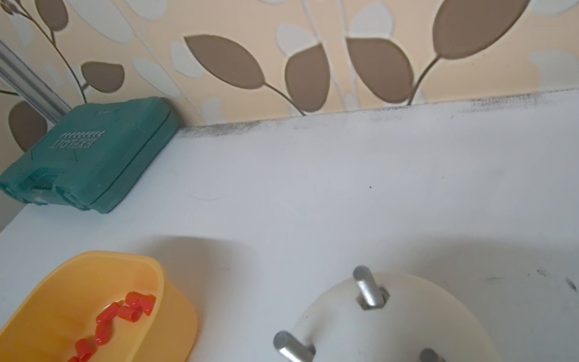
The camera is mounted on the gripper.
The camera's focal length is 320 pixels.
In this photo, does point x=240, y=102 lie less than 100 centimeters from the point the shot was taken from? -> Yes
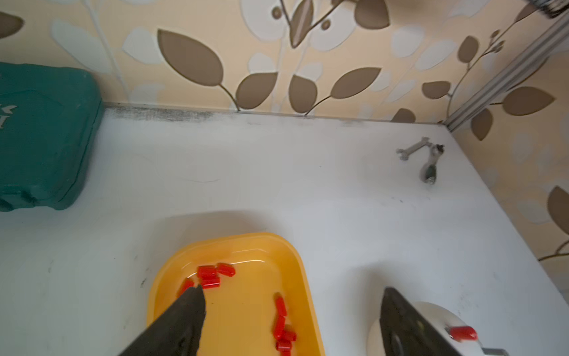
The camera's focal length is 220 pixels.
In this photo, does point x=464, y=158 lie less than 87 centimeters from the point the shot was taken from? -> Yes
